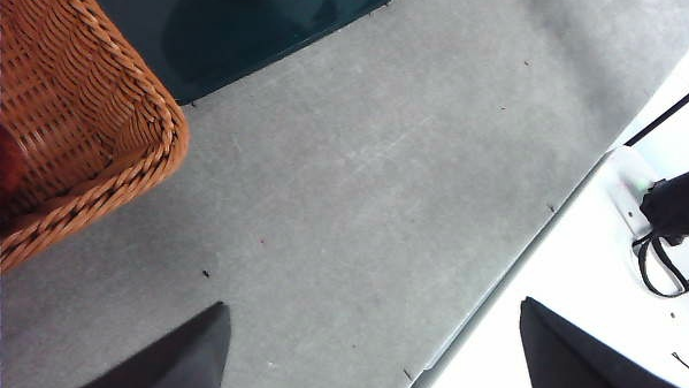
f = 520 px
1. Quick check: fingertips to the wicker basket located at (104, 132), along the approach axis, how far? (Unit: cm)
21.4 cm
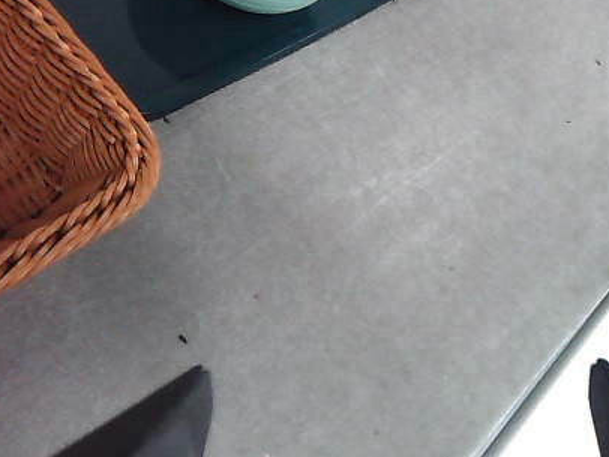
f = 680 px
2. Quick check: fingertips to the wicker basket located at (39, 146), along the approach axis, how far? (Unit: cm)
21.6 cm
